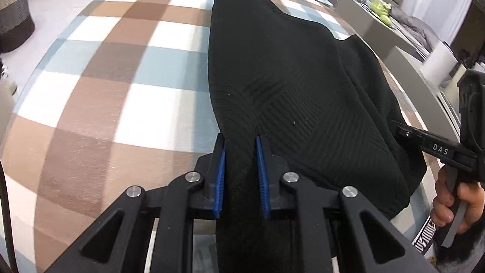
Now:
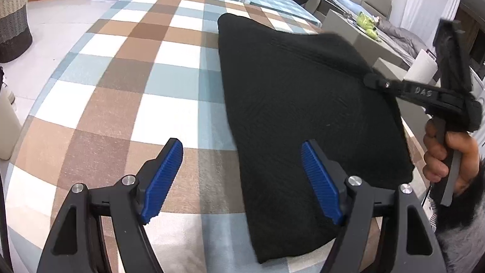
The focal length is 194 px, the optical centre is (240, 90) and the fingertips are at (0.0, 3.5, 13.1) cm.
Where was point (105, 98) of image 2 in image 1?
[89, 90]
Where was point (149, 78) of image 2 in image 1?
[140, 64]
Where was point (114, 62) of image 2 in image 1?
[103, 47]
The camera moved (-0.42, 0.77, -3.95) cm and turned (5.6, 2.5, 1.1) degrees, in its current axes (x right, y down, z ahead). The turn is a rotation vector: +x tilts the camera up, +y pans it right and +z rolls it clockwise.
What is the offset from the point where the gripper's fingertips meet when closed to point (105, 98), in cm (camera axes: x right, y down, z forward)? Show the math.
Same point in image 1: (89, 90)
Lens distortion: too large to triangulate
Estimated depth ~ 18.8 cm
Right of the camera ~ -15.8 cm
Down from the camera ~ 0.9 cm
From the fingertips = (right, down, depth) - fingertips = (-15.8, 0.9, 18.8) - (0.0, 3.5, 13.1) = (-15.8, -2.6, 5.7) cm
Would the fingertips close on that exact spot? no
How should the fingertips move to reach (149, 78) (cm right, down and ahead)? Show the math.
Same point in image 1: (140, 64)
Lens distortion: too large to triangulate
Estimated depth ~ 23.8 cm
Right of the camera ~ -12.0 cm
Down from the camera ~ -1.6 cm
From the fingertips = (right, down, depth) - fingertips = (-12.0, -1.6, 23.8) - (0.0, 3.5, 13.1) = (-12.0, -5.1, 10.7) cm
Would the fingertips close on that exact spot? no
